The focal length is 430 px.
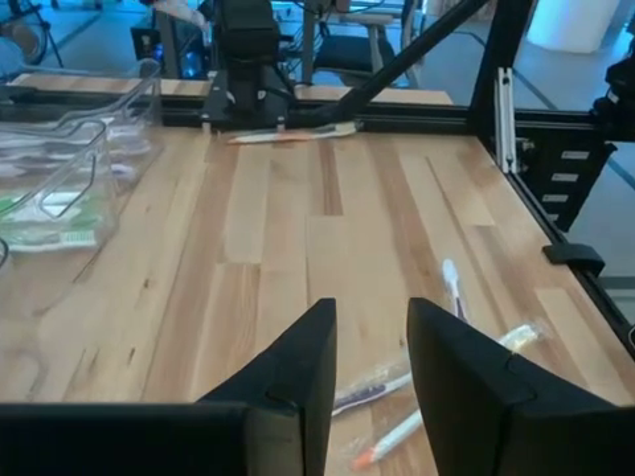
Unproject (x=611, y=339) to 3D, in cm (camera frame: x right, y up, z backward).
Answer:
(26.0, -9.0, -36.2)

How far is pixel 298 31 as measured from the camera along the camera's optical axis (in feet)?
7.477

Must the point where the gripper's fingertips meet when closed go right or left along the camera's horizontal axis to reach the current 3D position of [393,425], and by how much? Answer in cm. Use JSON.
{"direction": "right", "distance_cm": 3.8}

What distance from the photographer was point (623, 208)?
2047 millimetres

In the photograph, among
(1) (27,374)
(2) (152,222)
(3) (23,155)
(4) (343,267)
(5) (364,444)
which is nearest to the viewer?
(5) (364,444)

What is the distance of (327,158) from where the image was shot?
589 mm

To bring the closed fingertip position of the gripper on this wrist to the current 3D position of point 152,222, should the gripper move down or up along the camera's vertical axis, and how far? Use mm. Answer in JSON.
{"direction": "up", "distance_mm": 36}

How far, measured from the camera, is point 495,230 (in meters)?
0.477

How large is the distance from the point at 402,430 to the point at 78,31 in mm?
3981

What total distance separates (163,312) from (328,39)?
2.267 meters

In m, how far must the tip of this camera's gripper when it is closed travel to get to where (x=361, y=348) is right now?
0.250

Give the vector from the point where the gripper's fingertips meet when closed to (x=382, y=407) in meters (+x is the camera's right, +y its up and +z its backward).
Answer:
(0.032, -0.103, -0.198)

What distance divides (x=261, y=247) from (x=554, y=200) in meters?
0.554

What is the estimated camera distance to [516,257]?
1.454ft

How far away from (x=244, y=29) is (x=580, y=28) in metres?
4.105

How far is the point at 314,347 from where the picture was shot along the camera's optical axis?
7.6cm

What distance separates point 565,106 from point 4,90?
313.2cm

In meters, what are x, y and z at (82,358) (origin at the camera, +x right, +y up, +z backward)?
(-0.178, -0.092, -0.332)

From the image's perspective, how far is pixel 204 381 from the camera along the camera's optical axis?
1.050ft

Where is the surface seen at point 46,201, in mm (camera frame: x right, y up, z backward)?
(-258, 35, -420)

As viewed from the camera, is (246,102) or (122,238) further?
(246,102)

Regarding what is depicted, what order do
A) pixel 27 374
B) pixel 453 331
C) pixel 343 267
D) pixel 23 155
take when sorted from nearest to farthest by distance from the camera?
pixel 453 331, pixel 27 374, pixel 343 267, pixel 23 155

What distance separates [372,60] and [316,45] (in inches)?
13.52

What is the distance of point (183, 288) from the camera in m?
0.392

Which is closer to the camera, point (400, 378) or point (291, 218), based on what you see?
point (400, 378)

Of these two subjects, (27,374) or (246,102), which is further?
(246,102)

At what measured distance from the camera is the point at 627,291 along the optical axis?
1594mm
